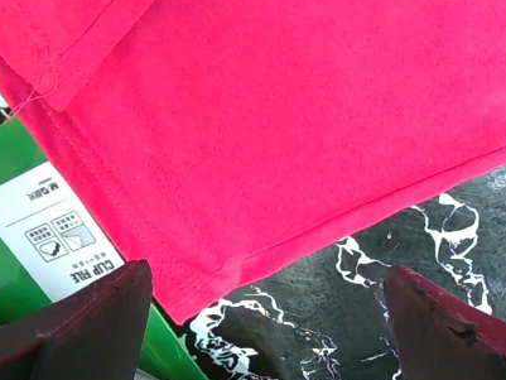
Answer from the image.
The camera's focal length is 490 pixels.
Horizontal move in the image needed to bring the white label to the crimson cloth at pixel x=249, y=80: right.
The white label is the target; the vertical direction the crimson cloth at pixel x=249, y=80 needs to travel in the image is down.
